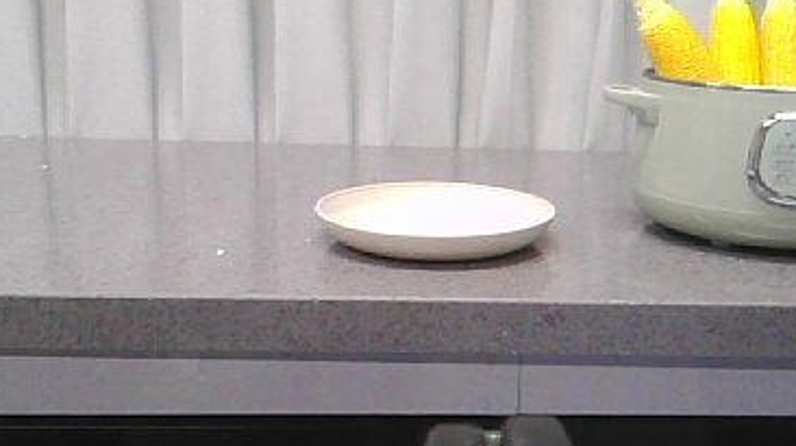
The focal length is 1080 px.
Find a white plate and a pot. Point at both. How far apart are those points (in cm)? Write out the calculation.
White plate: pixel (492, 233), depth ~ 79.5 cm
Pot: pixel (781, 168), depth ~ 81.4 cm
Gap in the image plane ~ 22.3 cm
Depth gap = 81.4 - 79.5 = 1.9 cm
Distance = sqrt(gap in the image plane**2 + depth gap**2) = sqrt(22.3**2 + 1.9**2) = 22.4 cm
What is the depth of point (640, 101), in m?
0.883
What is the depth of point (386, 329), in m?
0.729
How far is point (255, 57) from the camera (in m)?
1.321
